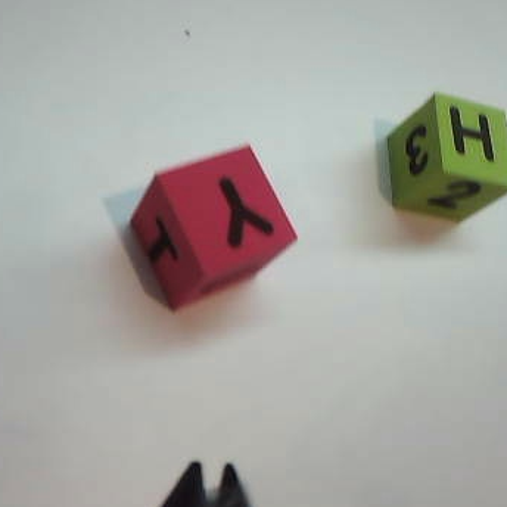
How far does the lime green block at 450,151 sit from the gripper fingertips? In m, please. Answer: 0.300 m
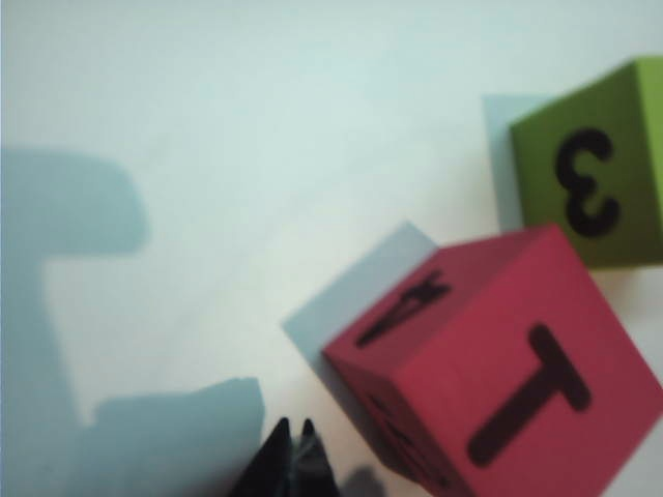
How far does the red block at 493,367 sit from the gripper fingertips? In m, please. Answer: 0.042 m
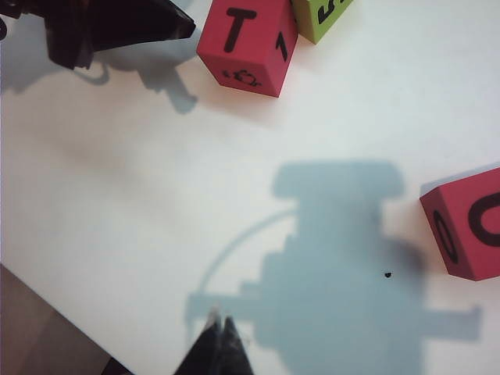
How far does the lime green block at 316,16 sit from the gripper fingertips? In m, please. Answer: 0.214 m
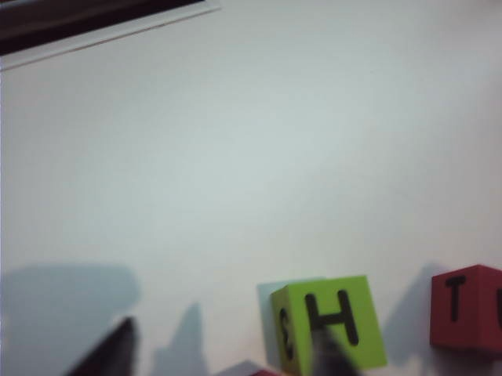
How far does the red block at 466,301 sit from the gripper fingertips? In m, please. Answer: 0.200 m
